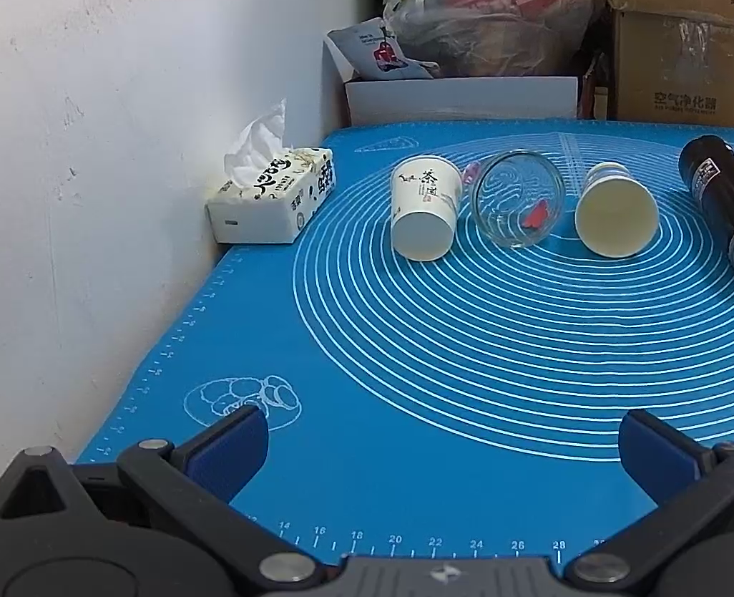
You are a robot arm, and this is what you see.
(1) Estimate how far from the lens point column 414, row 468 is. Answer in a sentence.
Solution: The image puts point column 414, row 468 at a depth of 27.6 cm.
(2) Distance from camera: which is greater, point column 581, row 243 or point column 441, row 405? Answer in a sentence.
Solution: Of point column 581, row 243 and point column 441, row 405, the more remote from the camera is point column 581, row 243.
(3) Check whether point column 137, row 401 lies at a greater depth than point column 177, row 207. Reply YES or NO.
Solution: NO
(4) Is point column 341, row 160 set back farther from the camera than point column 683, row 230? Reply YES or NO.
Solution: YES
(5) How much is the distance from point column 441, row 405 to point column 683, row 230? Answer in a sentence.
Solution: distance from point column 441, row 405 to point column 683, row 230 is roughly 30.3 cm
